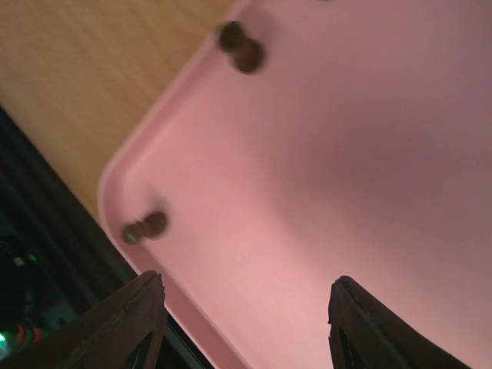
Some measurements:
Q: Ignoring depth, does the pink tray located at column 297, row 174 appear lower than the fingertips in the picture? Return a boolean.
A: False.
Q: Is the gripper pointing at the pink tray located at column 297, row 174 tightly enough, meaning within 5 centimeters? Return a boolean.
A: true
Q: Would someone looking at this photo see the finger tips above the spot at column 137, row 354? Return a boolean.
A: True.
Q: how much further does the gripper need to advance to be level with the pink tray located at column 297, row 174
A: Close to 0.066 meters.
